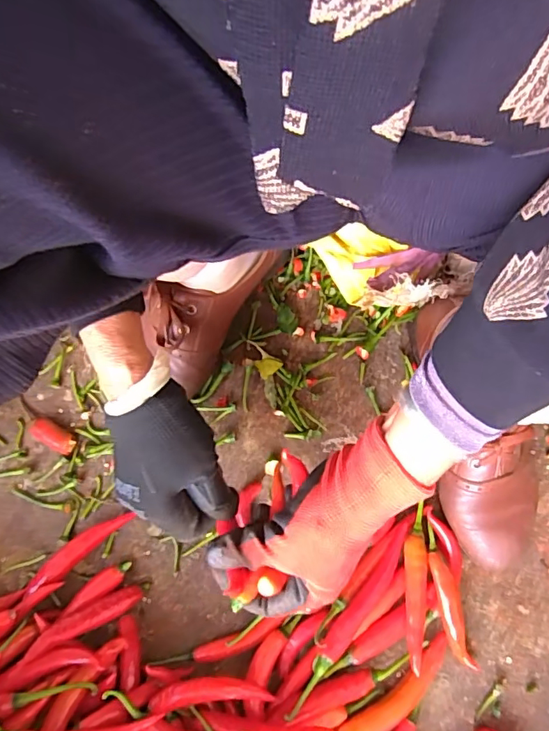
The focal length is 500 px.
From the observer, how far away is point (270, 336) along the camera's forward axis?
503 millimetres

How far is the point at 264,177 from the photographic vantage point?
0.178m

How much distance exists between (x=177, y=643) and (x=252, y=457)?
0.170 meters

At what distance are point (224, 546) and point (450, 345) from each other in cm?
19.7

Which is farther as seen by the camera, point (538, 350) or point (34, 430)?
point (34, 430)

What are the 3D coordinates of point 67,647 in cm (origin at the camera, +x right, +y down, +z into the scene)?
(-16.2, 22.4, 39.4)

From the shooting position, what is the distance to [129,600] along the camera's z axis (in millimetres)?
421

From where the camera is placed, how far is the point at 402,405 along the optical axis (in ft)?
0.974

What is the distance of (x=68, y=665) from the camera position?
1.291ft

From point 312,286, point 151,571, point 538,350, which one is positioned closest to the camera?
point 538,350

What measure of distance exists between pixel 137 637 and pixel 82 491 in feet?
0.442

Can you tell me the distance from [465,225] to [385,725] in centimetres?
38.4

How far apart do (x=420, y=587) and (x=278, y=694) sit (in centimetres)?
14.4

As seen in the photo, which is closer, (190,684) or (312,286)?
(190,684)

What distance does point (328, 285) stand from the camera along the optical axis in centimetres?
50.0

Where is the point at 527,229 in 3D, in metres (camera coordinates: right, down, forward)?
(0.123, -0.065, 0.242)

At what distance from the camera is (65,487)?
461 mm

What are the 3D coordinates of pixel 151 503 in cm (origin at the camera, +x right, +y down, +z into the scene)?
(-8.2, 9.4, 33.9)

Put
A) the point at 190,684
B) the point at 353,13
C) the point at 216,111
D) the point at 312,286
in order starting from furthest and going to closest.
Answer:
the point at 312,286 → the point at 190,684 → the point at 216,111 → the point at 353,13

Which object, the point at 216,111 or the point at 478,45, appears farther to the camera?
the point at 216,111

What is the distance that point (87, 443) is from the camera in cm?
47.2

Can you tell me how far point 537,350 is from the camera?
0.233m

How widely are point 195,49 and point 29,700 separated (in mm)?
429
